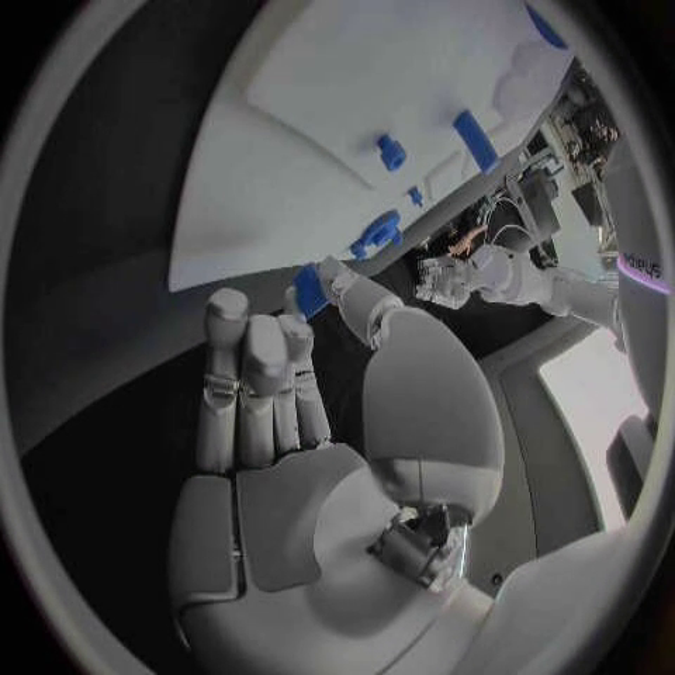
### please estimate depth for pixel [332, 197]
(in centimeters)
13.4 centimeters.

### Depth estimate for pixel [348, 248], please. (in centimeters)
26.9 centimeters.

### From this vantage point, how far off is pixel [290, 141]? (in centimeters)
6.9 centimeters.

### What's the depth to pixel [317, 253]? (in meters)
0.222 meters.

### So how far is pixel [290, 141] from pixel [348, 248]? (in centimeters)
20.7 centimeters.

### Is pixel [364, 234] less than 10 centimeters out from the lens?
No.

